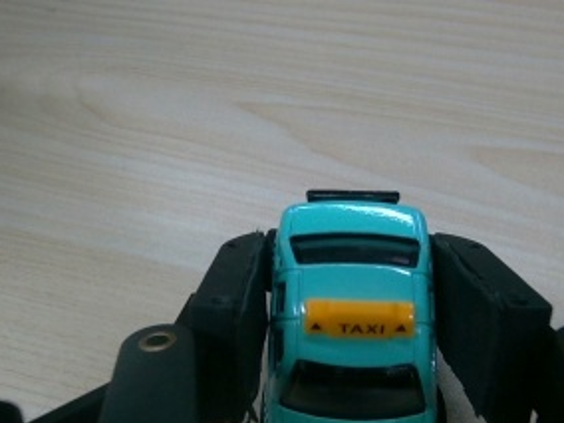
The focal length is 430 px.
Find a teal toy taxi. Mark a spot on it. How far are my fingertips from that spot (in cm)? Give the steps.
Where the fingertips would meet: pixel (345, 263), depth ≈ 11.2 cm
Teal toy taxi: pixel (354, 416), depth ≈ 7.1 cm
Ahead = object depth − fingertip depth = 7.1 − 11.2 = -4.1 cm
Right of the fingertips ≈ -0.2 cm
Down from the fingertips ≈ 2.3 cm
Total distance = √(ahead² + right² + down²) = √((-4.1)² + (-0.2)² + 2.3²) = 4.7 cm
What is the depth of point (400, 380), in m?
0.07
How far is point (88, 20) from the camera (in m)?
0.20
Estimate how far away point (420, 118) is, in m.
0.16
